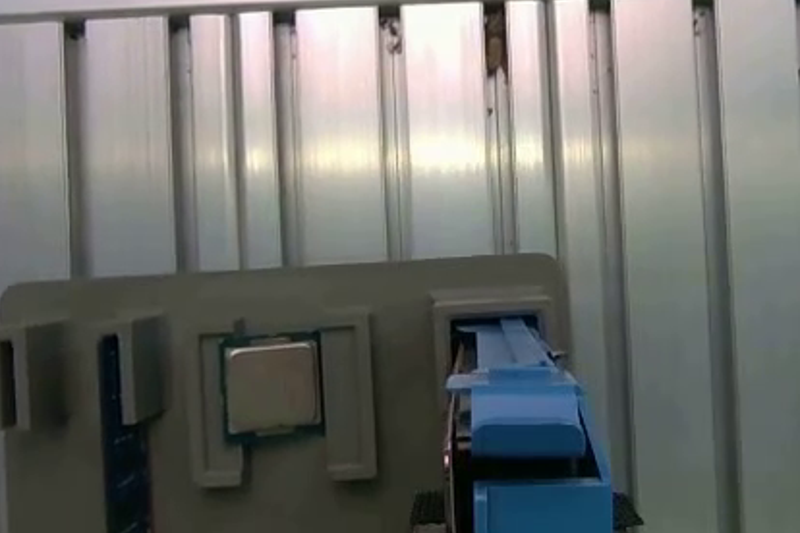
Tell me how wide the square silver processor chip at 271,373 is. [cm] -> Close to 3 cm.
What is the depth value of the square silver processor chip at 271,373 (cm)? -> It's roughly 27 cm from the lens.
